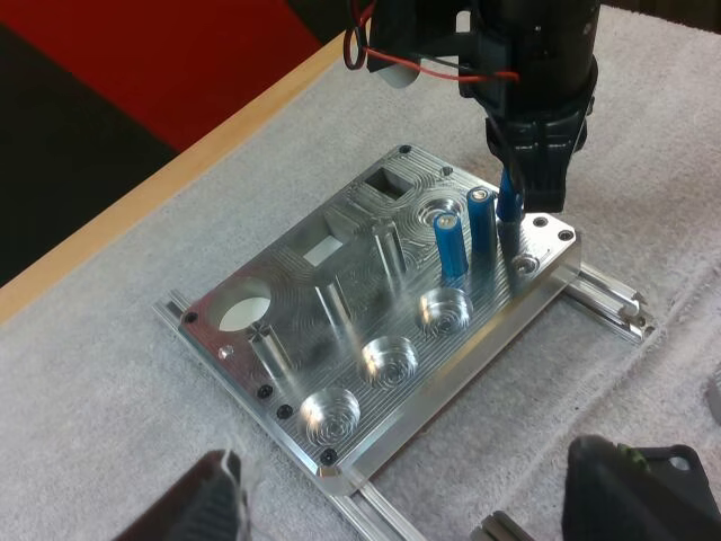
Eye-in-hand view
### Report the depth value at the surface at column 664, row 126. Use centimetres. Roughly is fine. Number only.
59

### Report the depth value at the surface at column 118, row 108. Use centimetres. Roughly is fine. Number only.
95

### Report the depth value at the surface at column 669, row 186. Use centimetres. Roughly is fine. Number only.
55

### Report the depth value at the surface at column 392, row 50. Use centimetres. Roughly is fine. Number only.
34

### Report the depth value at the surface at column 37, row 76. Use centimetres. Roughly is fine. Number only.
86

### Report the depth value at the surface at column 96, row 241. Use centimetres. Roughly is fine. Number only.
65

